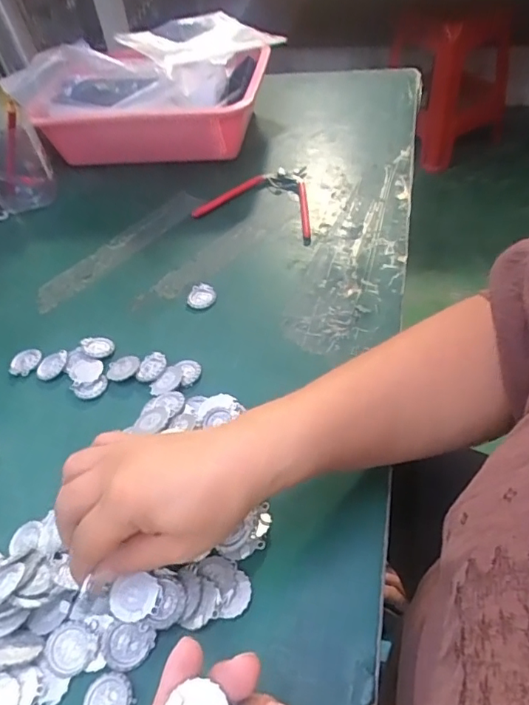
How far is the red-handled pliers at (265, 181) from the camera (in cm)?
58.6
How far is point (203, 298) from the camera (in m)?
0.50
